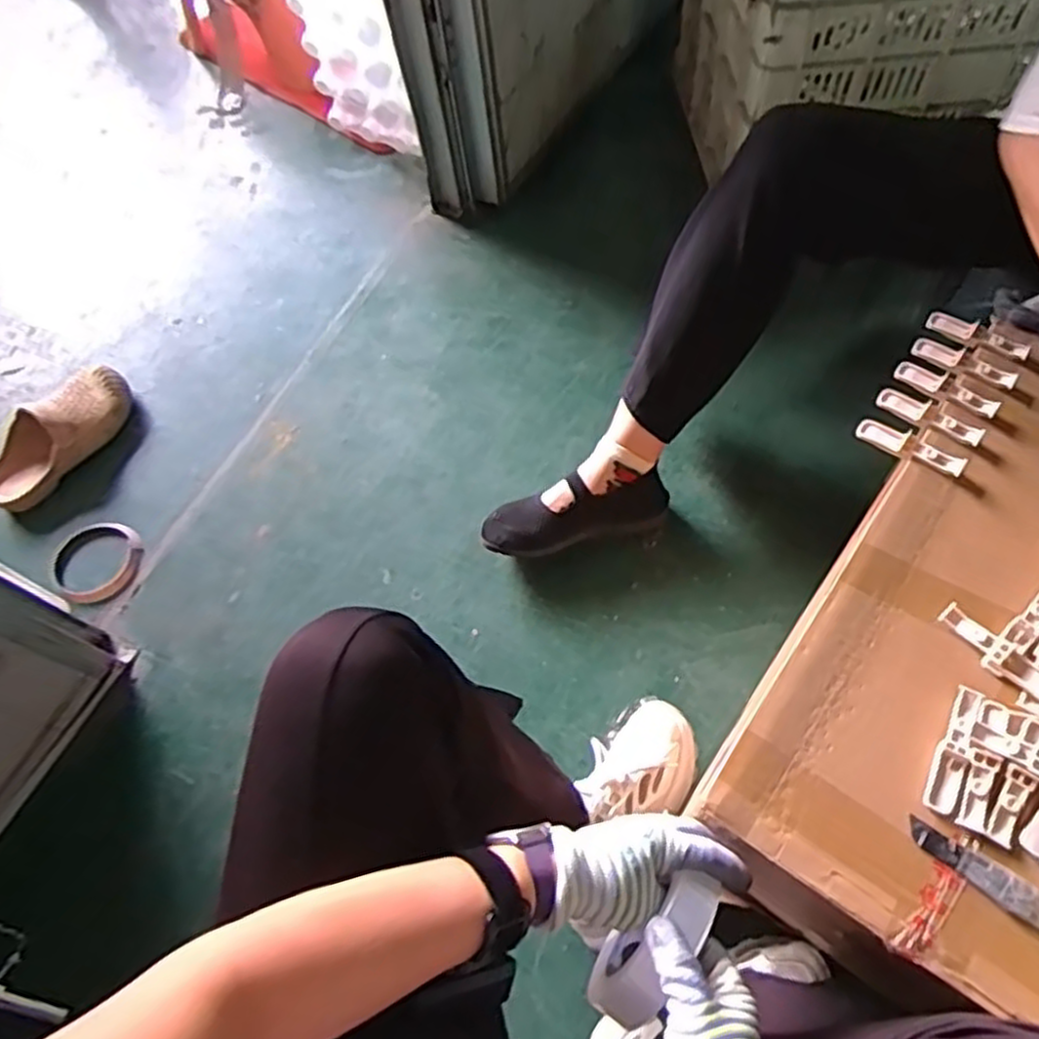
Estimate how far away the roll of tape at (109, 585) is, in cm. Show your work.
Edges: (51, 564), (141, 564)
Actual size ≈ 11.0 cm
Size in the image = 141 − 51 = 90 px
Focal length ≈ 760 px
Distance = focal length × actual size ÷ size in the image = 760 × 11.0 ÷ 90 = 92.9 cm
